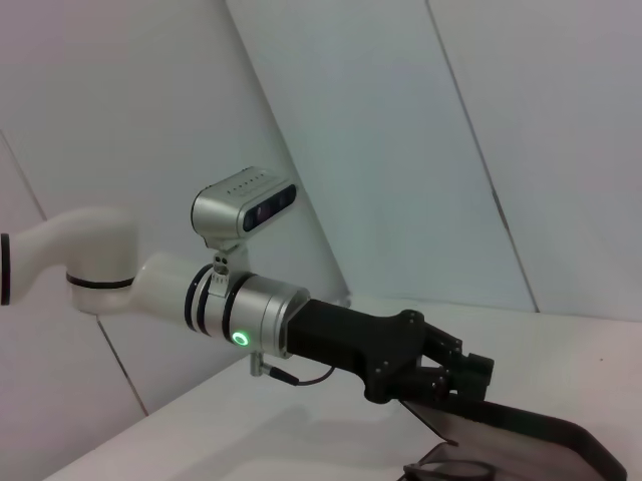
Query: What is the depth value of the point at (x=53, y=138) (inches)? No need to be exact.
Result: 34
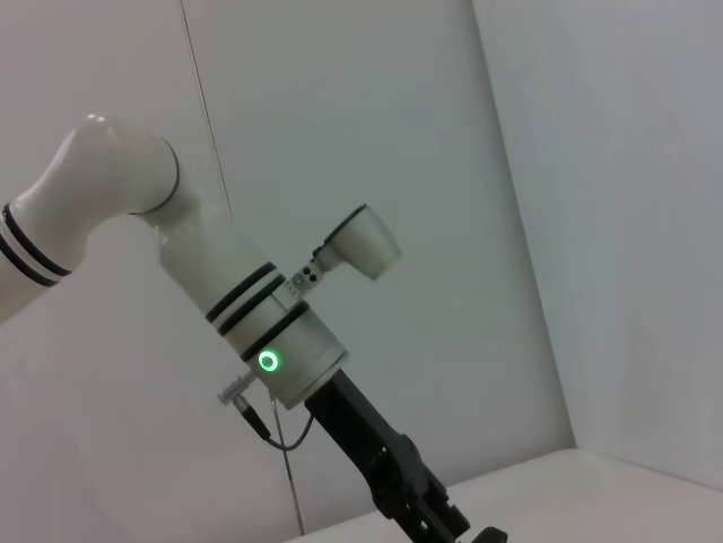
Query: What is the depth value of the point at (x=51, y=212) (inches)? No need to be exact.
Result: 17
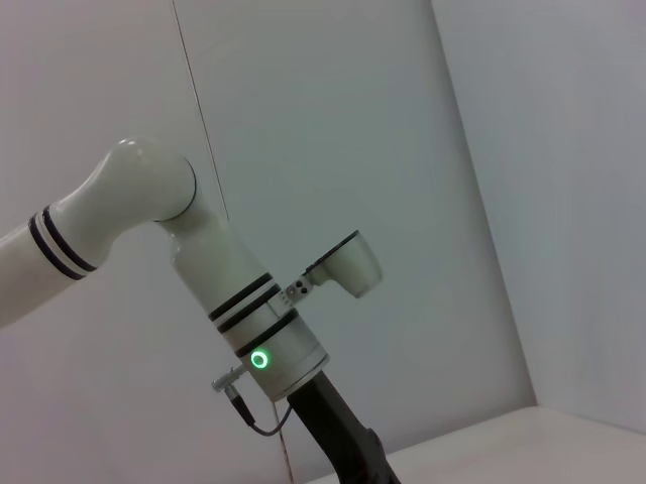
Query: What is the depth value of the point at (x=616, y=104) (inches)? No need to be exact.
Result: 26
